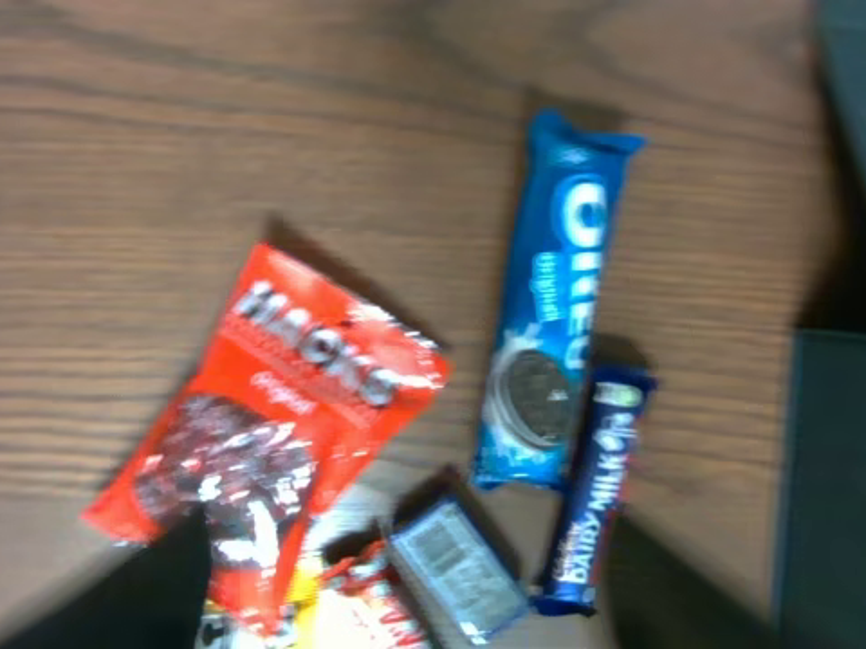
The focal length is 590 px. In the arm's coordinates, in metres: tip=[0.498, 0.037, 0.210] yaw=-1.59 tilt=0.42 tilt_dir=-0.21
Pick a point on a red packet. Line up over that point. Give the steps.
Red packet: at (320, 375)
Where the gripper would land: (368, 374)
Offset right in the image ~ -0.024 m
Offset up in the image ~ 0.000 m
Image right, in the arm's axes = (cos(yaw), sin(yaw)) = (cos(-1.59), sin(-1.59)) = (-0.019, -1.000)
Image up, in the arm's axes = (-sin(yaw), cos(yaw)) = (1.000, -0.019)
Move = offset right * image right + offset up * image up = -0.024 * (-0.019, -1.000) + 0.000 * (1.000, -0.019) = (0.000, 0.024) m
Goal = tip + move = (0.498, 0.037) + (0.000, 0.024) = (0.498, 0.061) m
Distance to move = sqrt(0.000**2 + 0.024**2) = 0.024 m
Lined up already (within 0.02 m)? 0.024 >= 0.02, so no
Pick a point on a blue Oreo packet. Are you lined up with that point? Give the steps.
Blue Oreo packet: at (576, 164)
Where the gripper would land: (368, 374)
Offset right in the image ~ 0.094 m
Offset up in the image ~ 0.100 m
Image right, in the arm's axes = (cos(yaw), sin(yaw)) = (cos(-1.59), sin(-1.59)) = (-0.019, -1.000)
Image up, in the arm's axes = (-sin(yaw), cos(yaw)) = (1.000, -0.019)
Move = offset right * image right + offset up * image up = 0.094 * (-0.019, -1.000) + 0.100 * (1.000, -0.019) = (0.098, -0.096) m
Goal = tip + move = (0.498, 0.037) + (0.098, -0.096) = (0.596, -0.059) m
Distance to move = sqrt(0.098**2 + (-0.096)**2) = 0.137 m
Lined up (within 0.02 m)? 0.137 >= 0.02, so no
